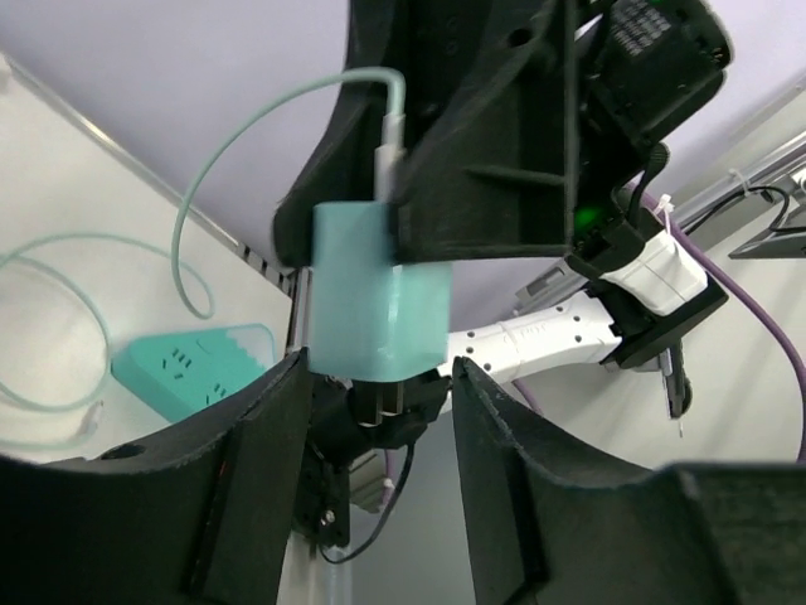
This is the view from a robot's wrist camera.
width across the teal charger block at (379, 318) - 38 mm
the teal charger block at (379, 318) z-depth - 115 mm
